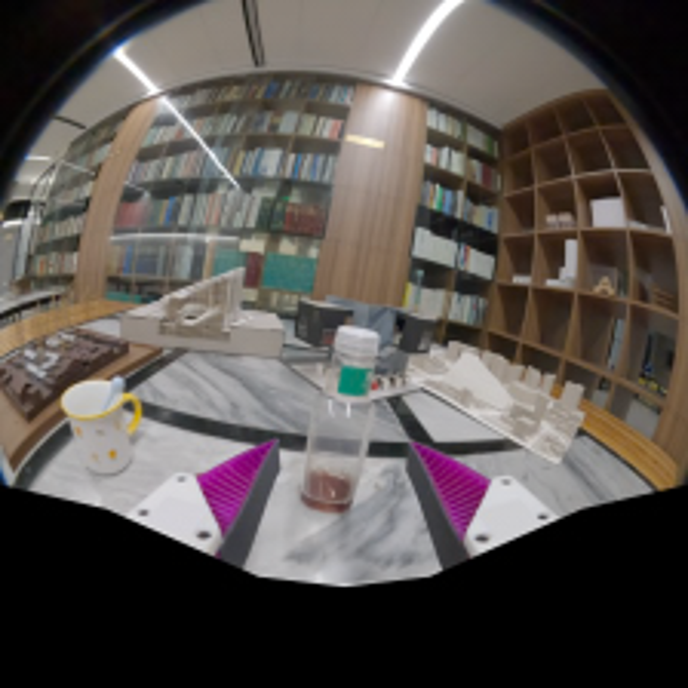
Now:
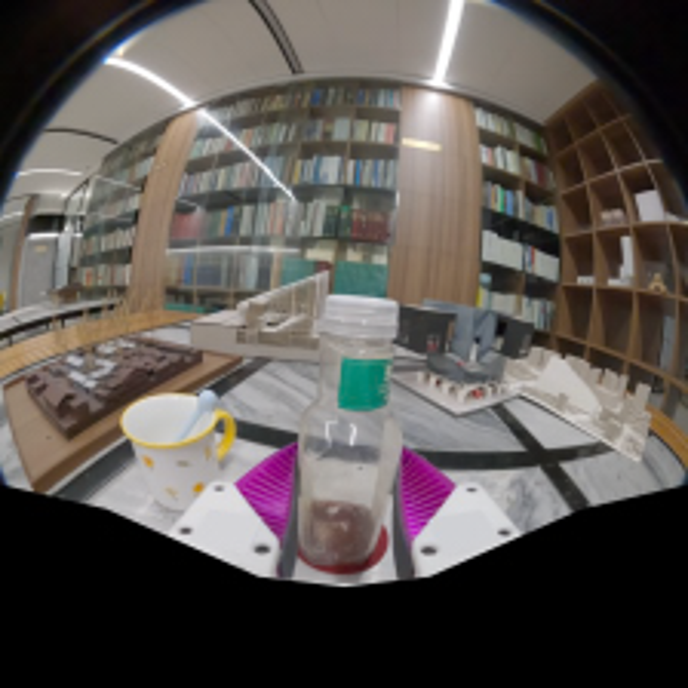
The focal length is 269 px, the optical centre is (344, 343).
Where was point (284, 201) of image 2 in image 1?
[223, 191]
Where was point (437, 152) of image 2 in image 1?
[379, 149]
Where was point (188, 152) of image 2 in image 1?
[142, 139]
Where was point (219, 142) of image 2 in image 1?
[171, 131]
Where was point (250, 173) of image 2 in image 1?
[195, 163]
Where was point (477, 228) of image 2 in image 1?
[411, 225]
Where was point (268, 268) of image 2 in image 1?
[202, 259]
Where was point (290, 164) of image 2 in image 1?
[233, 155]
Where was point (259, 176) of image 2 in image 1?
[202, 166]
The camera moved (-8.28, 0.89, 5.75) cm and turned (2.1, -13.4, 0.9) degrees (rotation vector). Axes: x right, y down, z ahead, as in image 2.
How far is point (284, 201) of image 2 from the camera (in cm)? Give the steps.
Same point in image 1: (223, 191)
Lens distortion: too large to triangulate
Estimated depth ≈ 207.9 cm
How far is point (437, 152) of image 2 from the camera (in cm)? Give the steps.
Same point in image 1: (379, 149)
Lens distortion: too large to triangulate
Estimated depth ≈ 181.7 cm
